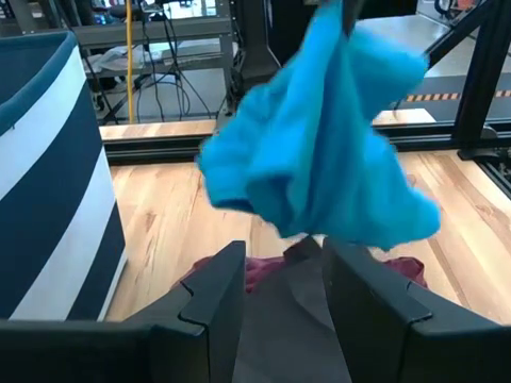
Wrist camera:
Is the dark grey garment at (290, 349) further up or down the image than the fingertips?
Down.

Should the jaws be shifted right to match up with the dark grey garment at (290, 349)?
Yes.

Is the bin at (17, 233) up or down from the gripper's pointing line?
down

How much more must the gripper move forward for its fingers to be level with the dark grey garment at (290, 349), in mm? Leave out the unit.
99

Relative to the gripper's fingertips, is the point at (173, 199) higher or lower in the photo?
Higher.

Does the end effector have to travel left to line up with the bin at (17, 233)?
Yes.

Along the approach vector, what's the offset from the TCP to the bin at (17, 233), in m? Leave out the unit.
0.080

